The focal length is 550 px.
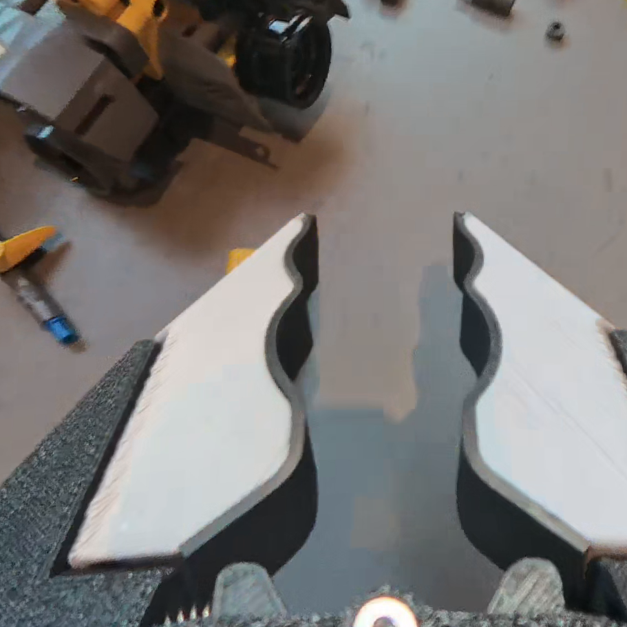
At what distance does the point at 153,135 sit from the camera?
202 mm

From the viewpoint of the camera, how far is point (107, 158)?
0.615 ft

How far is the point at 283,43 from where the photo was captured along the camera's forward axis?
6.72 inches

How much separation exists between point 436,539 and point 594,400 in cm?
10.0

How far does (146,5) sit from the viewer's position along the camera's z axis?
166mm

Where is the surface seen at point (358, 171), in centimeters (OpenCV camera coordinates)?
(1.9, -5.4, 20.2)

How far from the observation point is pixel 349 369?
7.14 inches

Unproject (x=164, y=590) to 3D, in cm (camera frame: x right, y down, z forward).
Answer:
(-1.5, 2.9, 6.4)

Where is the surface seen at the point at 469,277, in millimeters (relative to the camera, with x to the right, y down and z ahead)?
(34, -8, 113)

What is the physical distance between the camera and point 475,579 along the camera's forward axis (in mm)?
158

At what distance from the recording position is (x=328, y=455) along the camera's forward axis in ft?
0.573

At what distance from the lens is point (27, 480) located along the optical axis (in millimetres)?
77

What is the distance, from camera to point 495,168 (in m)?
0.193
